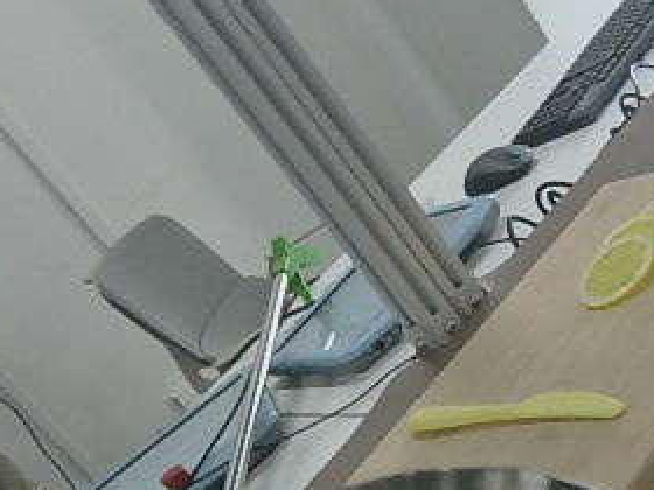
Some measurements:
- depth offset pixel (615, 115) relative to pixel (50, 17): -1.35 meters
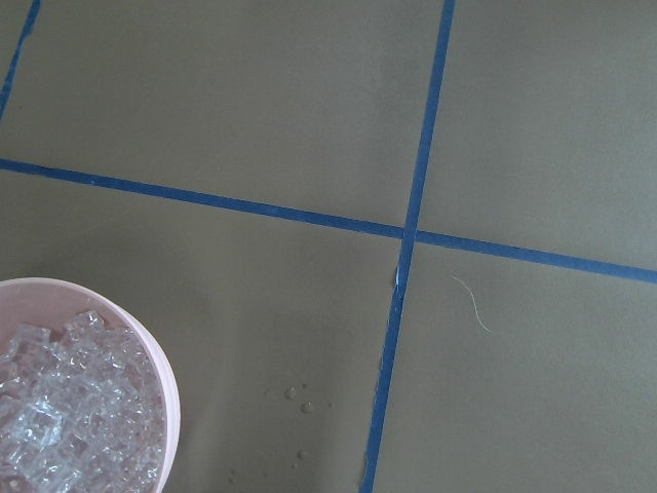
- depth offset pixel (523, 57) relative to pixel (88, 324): 0.06 meters
